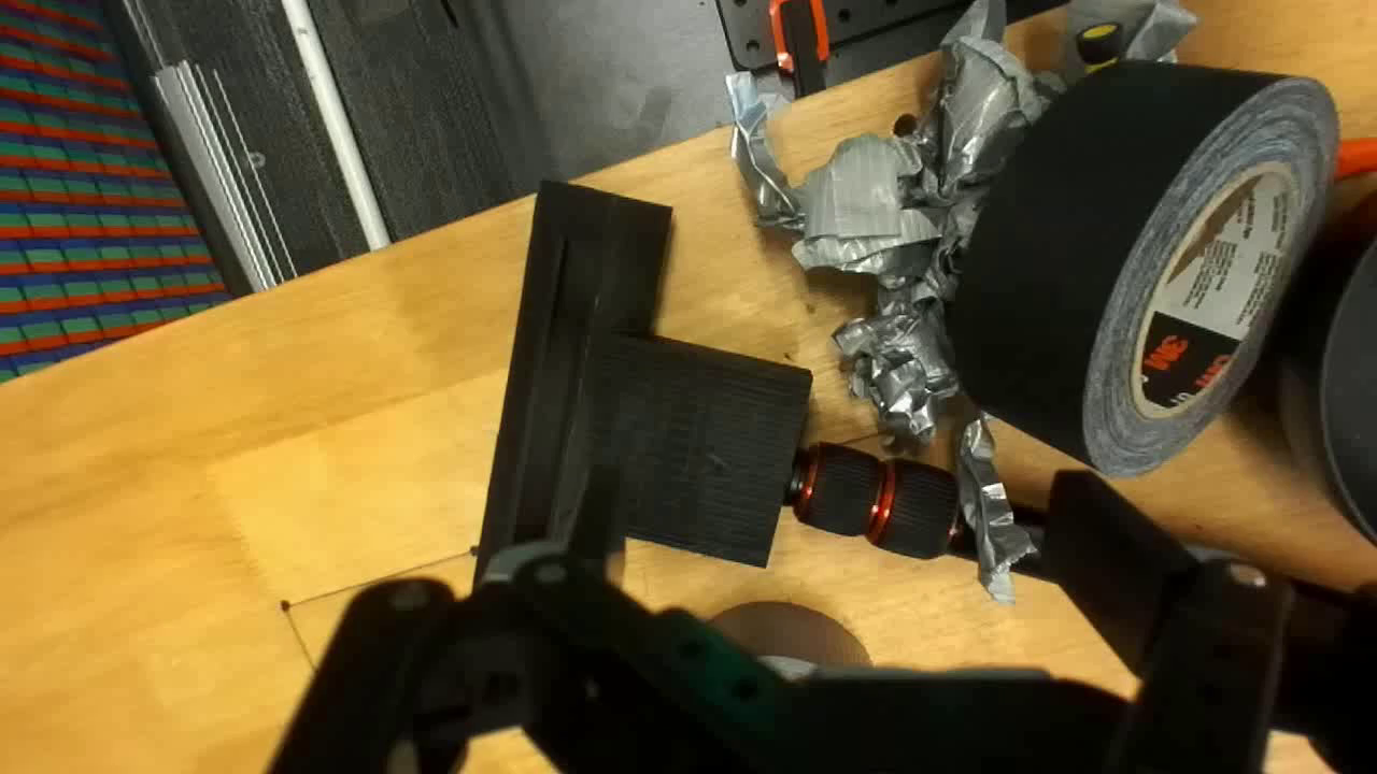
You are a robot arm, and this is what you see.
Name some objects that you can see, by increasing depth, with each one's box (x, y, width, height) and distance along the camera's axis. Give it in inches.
black tape roll: [949, 62, 388, 413]; 8.2 in
black plastic tool head: [477, 183, 334, 394]; 12.2 in
brown round object: [710, 602, 160, 66]; 13.5 in
white metal pole: [282, 0, 109, 249]; 48.2 in

